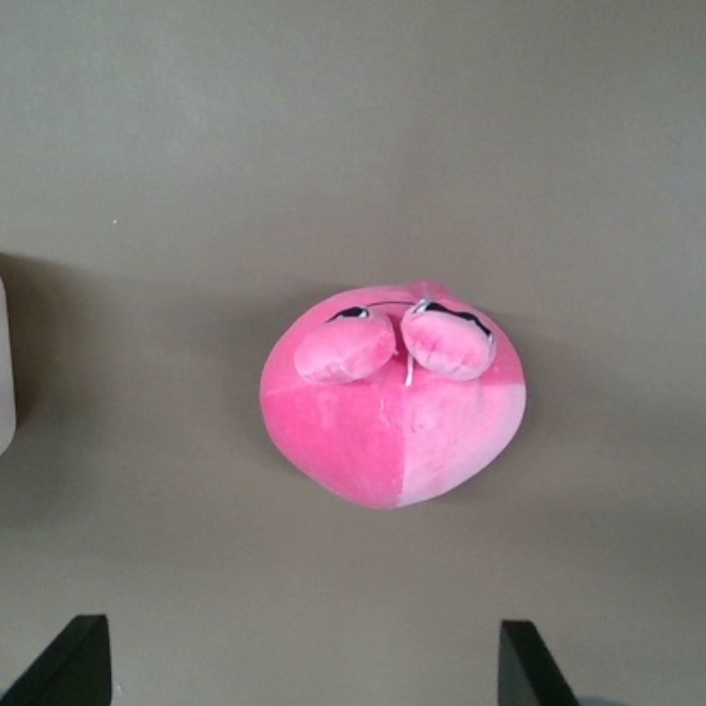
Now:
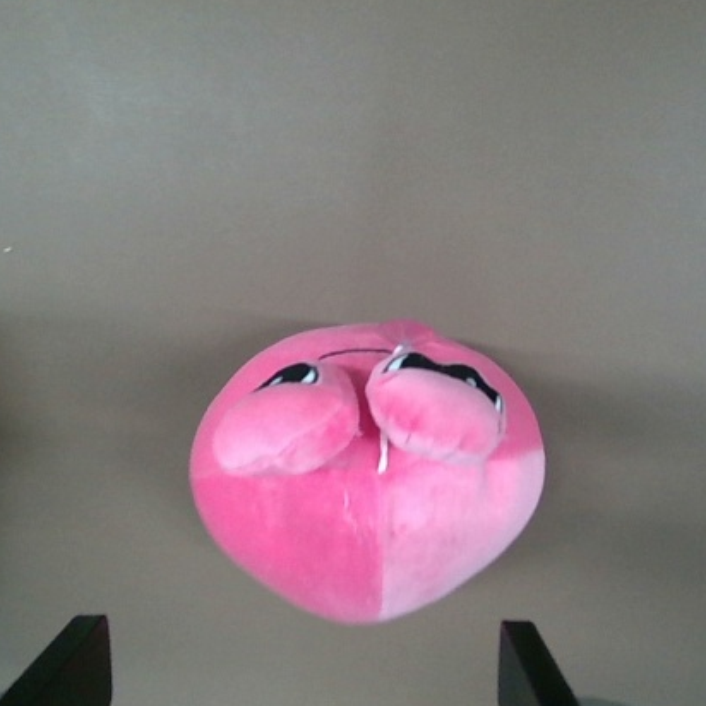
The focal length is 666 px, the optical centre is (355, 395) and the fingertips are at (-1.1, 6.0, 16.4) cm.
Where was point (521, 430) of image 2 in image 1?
[508, 365]
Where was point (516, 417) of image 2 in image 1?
[504, 353]
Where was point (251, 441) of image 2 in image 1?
[324, 353]
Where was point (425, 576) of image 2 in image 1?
[435, 466]
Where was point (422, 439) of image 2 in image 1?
[438, 356]
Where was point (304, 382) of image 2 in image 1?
[360, 317]
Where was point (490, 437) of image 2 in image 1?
[484, 358]
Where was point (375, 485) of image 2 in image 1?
[403, 395]
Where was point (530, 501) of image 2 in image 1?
[514, 420]
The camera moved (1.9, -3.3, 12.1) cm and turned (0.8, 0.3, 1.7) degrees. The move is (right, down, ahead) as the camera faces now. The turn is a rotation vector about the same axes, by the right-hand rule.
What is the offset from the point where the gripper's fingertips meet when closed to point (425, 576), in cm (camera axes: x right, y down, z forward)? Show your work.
Same point in image 1: (435, 466)
Lens distortion: small
Without the rotation = (435, 466) rotated by (-0.8, -0.3, -1.7) degrees = (434, 473)
Shift in y = 473 - 576 = -103 px
Pixels from centre = 473 - 395 = 78 px
Depth = (focal length · move down - pixels from centre · move ahead) / shift = (666 · (-3.3) - 78 · 12.1) / (-103) = (-2197.8 - 943.8) / (-103) = -3141.6 / (-103) = 30.5 cm
Right of the camera = (x - centre x) · depth / focal length = (425 - 355) · 30.5 / 666 = 3.2 cm
Down from the camera = (y - centre y) · depth / focal length = (576 - 395) · 30.5 / 666 = 8.3 cm
Offset = (right, down, depth) - fingertips = (3.2, 8.3, 30.5) - (-1.1, 6.0, 16.4) = (4.3, 2.3, 14.1) cm
Is that point where the fingertips would close? no
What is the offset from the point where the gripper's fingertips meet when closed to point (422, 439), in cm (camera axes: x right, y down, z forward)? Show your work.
Same point in image 1: (438, 356)
Lens distortion: small
Without the rotation = (438, 356) rotated by (-0.8, -0.3, -1.7) degrees = (433, 363)
Shift in y = 363 - 439 = -76 px
Pixels from centre = 363 - 395 = -32 px
Depth = (focal length · move down - pixels from centre · move ahead) / shift = (666 · (-3.3) - (-32) · 12.1) / (-76) = (-2197.8 - (-387.2)) / (-76) = -1810.6 / (-76) = 23.8 cm
Right of the camera = (x - centre x) · depth / focal length = (422 - 355) · 23.8 / 666 = 2.4 cm
Down from the camera = (y - centre y) · depth / focal length = (439 - 395) · 23.8 / 666 = 1.6 cm
Offset = (right, down, depth) - fingertips = (2.4, 1.6, 23.8) - (-1.1, 6.0, 16.4) = (3.5, -4.4, 7.4) cm
Is that point where the fingertips would close? no
